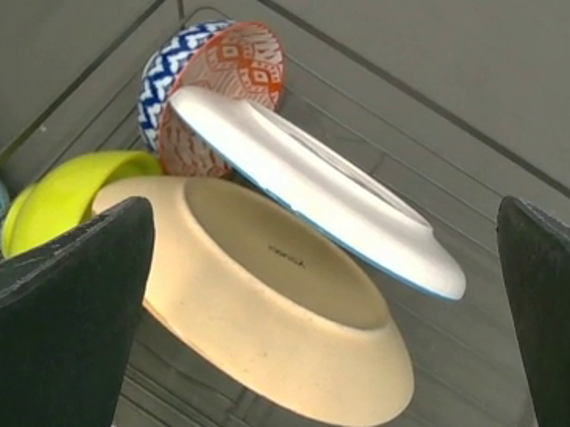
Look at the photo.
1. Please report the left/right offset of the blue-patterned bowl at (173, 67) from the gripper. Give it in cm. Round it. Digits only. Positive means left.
9
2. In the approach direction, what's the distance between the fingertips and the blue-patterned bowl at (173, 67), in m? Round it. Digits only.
0.17
